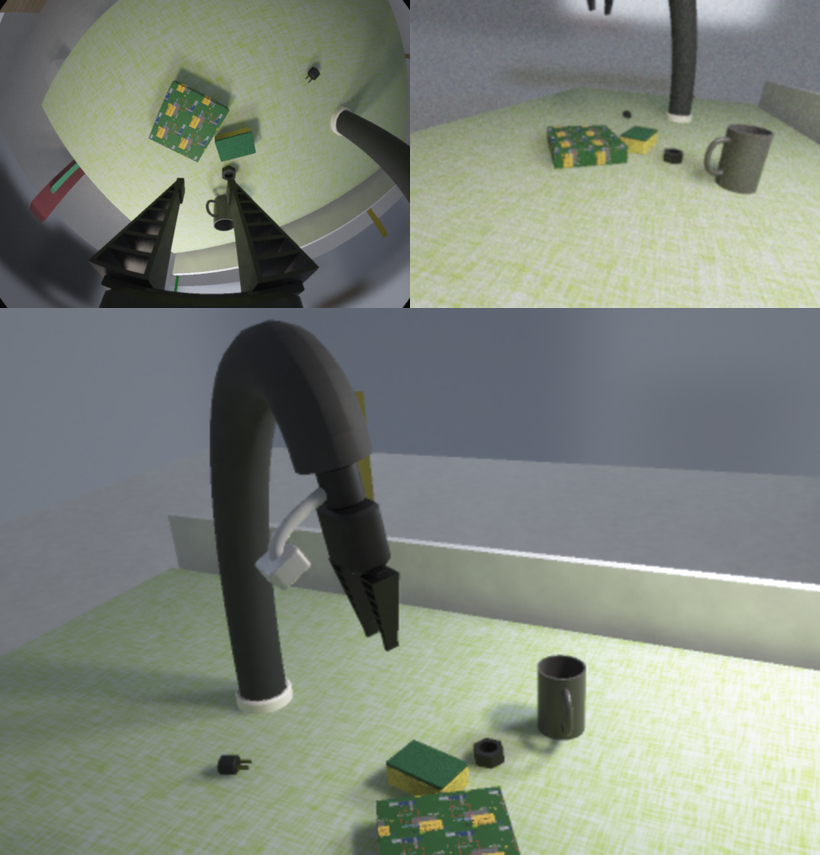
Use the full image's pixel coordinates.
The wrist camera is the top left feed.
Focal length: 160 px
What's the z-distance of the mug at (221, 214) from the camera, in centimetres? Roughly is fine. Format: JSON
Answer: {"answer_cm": 43}
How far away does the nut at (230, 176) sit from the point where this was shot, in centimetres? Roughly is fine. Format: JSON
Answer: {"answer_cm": 45}
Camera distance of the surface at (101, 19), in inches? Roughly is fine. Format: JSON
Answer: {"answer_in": 9}
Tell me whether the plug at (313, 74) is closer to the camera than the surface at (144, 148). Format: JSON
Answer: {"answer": true}
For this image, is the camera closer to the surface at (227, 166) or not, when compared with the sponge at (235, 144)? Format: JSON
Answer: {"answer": false}
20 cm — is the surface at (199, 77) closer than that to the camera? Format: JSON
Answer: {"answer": false}
